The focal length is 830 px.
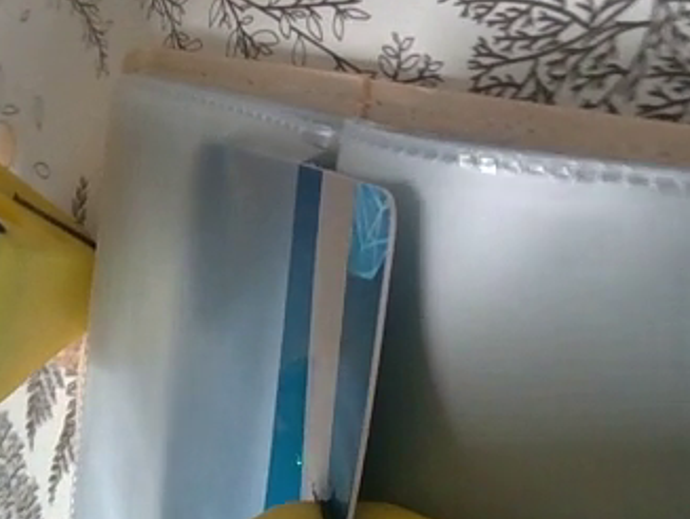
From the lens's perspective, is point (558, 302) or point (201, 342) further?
point (201, 342)

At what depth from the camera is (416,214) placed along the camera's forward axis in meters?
0.095

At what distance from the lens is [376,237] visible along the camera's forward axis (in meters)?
0.092

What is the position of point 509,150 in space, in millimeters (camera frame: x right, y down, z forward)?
(18, -12, 89)

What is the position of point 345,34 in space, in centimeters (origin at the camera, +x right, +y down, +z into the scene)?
(0.0, -3.2, 11.5)

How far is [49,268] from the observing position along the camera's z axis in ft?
0.428

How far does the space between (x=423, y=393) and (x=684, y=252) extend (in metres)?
0.033

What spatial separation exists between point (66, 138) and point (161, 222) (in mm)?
54

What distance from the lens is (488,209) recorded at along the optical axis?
0.089m

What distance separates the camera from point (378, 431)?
0.100 metres

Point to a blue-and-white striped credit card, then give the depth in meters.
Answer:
[340,330], 0.096 meters

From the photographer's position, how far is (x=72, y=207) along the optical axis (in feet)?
0.541

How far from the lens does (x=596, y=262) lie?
0.081 m

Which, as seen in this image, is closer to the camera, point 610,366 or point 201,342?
point 610,366

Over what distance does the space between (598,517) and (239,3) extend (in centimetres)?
9.1

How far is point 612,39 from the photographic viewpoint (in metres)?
0.090

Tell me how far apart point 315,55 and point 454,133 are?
0.028 metres

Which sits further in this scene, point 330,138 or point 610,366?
point 330,138
